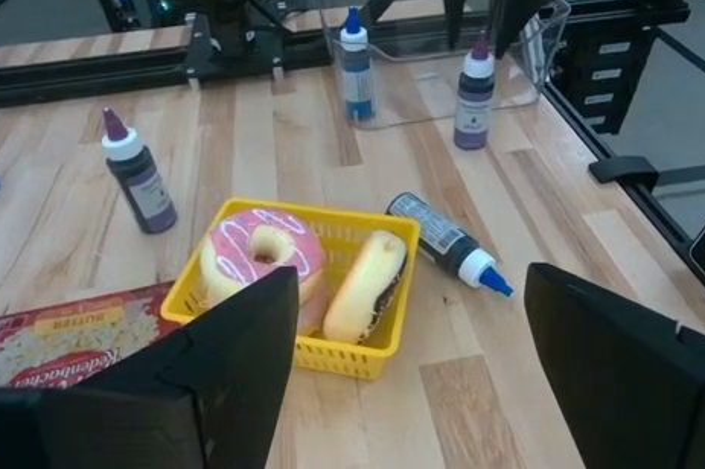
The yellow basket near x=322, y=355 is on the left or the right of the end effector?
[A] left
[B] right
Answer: [A] left
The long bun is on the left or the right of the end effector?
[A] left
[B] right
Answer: [A] left
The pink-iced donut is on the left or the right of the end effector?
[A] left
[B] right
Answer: [A] left
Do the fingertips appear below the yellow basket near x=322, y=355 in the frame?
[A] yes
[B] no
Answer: [B] no
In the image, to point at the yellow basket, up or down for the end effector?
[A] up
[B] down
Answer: [B] down
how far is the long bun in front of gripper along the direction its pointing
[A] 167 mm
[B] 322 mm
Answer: [A] 167 mm
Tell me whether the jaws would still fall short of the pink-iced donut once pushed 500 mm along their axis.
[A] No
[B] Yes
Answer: [A] No
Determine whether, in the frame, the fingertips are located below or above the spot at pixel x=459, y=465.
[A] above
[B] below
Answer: [A] above
